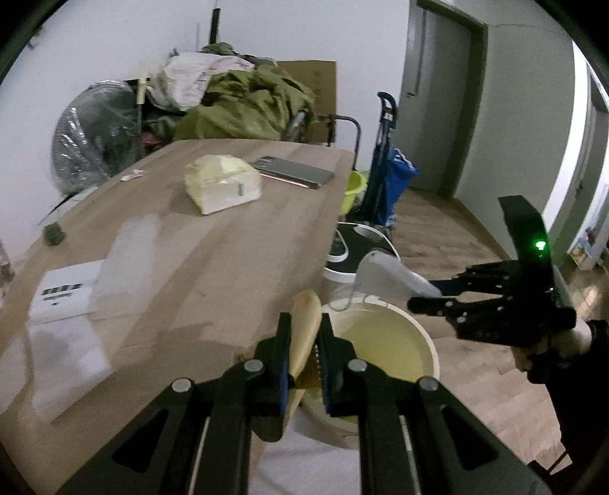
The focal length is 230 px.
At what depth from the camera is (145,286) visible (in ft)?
0.682

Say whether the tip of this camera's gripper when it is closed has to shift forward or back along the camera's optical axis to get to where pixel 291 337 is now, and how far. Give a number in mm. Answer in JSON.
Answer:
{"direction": "back", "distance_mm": 34}

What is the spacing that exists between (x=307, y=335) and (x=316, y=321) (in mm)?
11

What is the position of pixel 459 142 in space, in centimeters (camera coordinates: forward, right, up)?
(182.1, 168.9, 124.4)

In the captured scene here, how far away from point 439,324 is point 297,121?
1.128 meters

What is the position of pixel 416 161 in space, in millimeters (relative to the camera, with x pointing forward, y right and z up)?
(2108, 1234, 1044)

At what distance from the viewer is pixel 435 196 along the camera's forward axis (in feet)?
7.295

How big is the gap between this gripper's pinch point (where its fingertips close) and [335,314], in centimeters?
27.4

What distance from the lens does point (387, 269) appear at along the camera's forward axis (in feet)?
0.702

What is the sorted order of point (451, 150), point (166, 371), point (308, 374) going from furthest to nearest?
point (451, 150) > point (166, 371) > point (308, 374)

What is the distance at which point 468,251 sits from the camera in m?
1.515

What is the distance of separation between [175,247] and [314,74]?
1838mm

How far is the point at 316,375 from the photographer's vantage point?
93mm

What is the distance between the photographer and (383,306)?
38.3cm

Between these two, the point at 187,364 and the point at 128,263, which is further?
the point at 128,263

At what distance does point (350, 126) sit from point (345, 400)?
6.700 ft

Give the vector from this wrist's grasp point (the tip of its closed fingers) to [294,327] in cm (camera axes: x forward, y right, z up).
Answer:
(-2.9, -0.3, 0.5)

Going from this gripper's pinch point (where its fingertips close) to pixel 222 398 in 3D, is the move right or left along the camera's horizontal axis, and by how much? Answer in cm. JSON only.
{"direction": "left", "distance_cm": 2.3}

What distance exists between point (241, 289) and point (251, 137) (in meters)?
0.600

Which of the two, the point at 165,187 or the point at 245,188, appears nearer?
the point at 245,188

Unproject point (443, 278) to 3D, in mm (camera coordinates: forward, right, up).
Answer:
(1277, 898, -119)

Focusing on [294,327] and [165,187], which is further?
[165,187]

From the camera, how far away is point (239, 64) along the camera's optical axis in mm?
817

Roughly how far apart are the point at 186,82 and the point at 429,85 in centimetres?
215.7

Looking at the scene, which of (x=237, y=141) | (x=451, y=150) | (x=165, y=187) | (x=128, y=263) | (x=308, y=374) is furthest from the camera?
(x=451, y=150)

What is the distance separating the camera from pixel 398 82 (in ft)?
4.640

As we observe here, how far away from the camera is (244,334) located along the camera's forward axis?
18.3 centimetres
